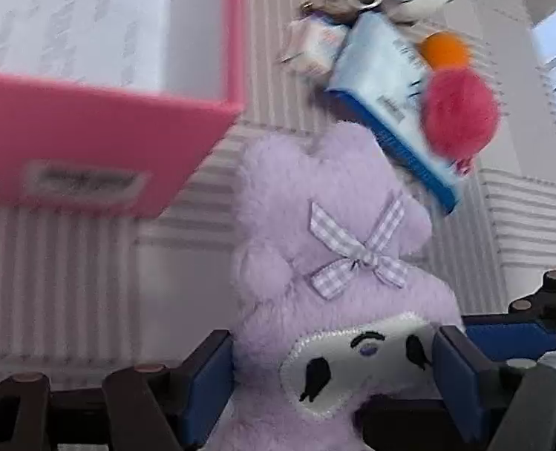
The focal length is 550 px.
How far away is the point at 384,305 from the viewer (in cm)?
14.9

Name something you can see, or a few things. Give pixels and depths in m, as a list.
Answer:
- open pink cardboard box (147, 193): 0.235 m

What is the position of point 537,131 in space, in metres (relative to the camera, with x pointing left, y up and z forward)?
(-0.233, 0.085, 0.457)

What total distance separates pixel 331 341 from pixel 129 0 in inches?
9.87

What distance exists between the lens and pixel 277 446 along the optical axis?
5.75 inches

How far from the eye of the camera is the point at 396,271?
0.504ft

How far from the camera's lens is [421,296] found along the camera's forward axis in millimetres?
153

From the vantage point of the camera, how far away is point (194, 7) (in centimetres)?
25.4

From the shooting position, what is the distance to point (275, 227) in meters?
0.152

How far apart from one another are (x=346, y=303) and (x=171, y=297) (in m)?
0.135

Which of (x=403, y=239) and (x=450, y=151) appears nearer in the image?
(x=403, y=239)

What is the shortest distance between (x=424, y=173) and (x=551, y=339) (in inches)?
7.49

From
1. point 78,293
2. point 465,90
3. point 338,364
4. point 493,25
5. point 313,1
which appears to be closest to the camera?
point 338,364

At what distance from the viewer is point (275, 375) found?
5.69 inches

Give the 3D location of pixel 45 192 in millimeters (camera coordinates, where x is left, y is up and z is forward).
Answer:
(101, 14, 226)

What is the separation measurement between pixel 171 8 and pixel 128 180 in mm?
134

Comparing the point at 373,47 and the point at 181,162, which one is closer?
the point at 181,162

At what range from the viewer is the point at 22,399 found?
0.086 m
